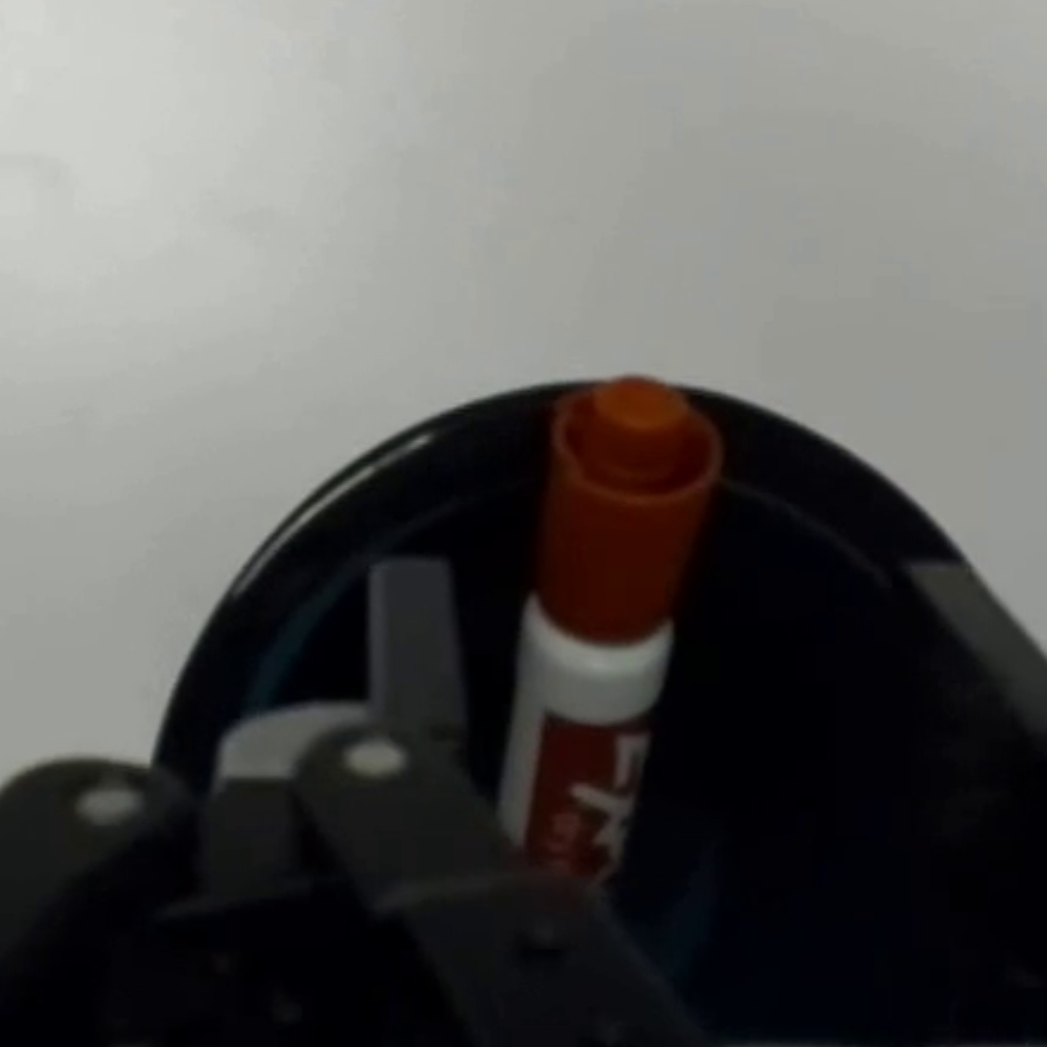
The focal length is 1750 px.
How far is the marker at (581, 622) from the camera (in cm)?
18.9
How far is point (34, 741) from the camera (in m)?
0.270
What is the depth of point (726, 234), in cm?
29.5
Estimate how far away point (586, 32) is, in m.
0.295
